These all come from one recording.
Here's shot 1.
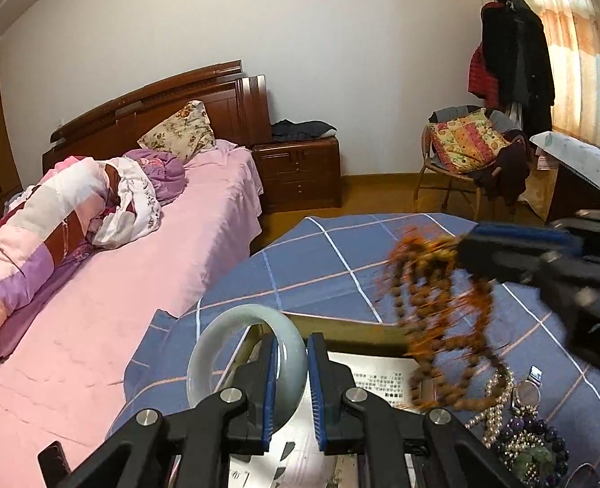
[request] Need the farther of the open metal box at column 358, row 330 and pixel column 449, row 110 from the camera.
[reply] pixel column 449, row 110
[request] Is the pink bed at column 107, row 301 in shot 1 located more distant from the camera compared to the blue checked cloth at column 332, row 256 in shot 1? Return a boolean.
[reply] true
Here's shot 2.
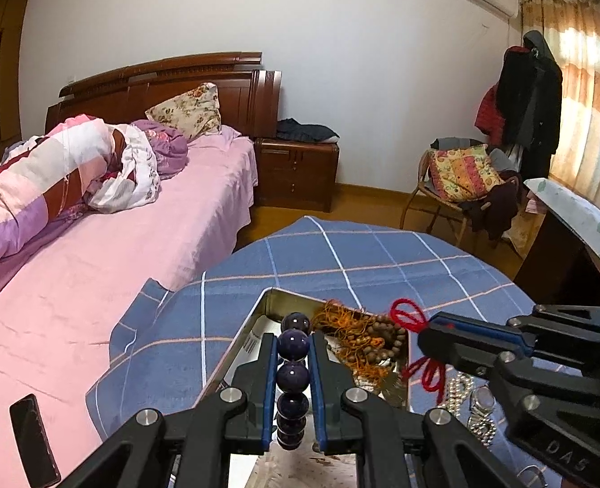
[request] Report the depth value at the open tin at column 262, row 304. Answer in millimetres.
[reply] approx. 265 millimeters
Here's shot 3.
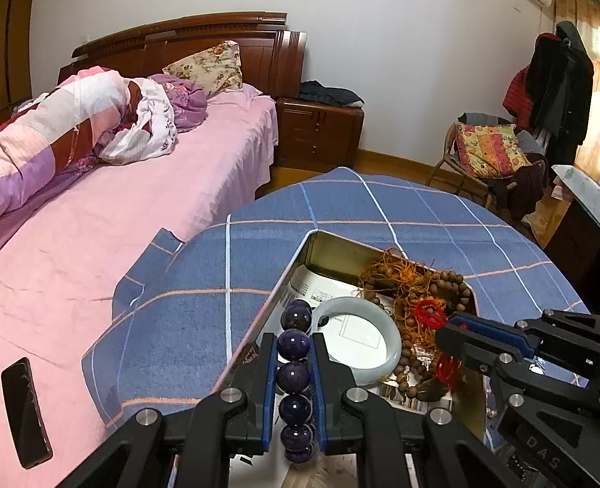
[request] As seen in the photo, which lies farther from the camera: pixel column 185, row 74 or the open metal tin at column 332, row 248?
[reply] pixel column 185, row 74
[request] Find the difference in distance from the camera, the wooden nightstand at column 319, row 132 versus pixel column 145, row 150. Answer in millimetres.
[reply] approx. 884 millimeters
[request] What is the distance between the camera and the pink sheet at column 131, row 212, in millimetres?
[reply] approx. 522 millimeters
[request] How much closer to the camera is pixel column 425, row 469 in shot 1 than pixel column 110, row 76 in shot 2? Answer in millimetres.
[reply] 1394 millimeters
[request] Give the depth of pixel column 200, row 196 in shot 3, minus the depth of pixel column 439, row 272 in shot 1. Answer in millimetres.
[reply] 489 millimeters
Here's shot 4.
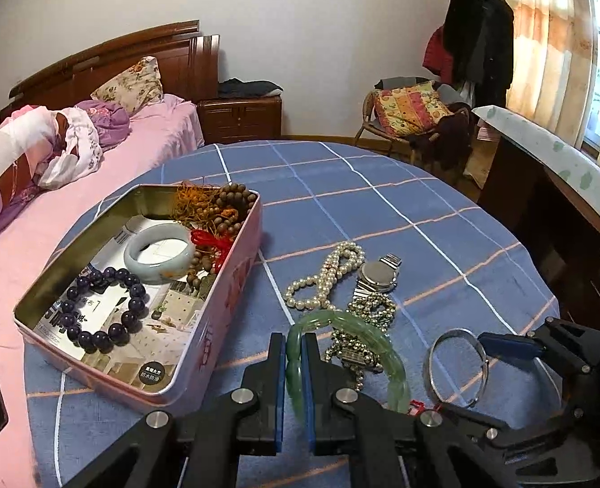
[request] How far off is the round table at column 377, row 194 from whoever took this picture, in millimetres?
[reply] approx. 357 millimeters
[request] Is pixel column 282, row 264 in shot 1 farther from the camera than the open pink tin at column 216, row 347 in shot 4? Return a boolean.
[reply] true
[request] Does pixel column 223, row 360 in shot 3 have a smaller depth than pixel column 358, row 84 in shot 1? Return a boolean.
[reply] true
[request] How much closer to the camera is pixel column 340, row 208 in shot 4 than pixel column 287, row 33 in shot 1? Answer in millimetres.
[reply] 1215 millimeters
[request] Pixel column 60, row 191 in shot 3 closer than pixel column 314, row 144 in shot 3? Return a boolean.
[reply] true
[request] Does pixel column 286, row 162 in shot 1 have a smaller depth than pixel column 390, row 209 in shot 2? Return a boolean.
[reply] true
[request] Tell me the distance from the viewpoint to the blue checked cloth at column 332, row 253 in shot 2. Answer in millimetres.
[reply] approx. 398 millimeters
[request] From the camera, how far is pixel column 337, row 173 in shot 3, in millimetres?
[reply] approx. 399 millimeters
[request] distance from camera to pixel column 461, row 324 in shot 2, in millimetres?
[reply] approx. 116 millimeters
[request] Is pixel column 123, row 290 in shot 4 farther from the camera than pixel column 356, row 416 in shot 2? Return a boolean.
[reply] true
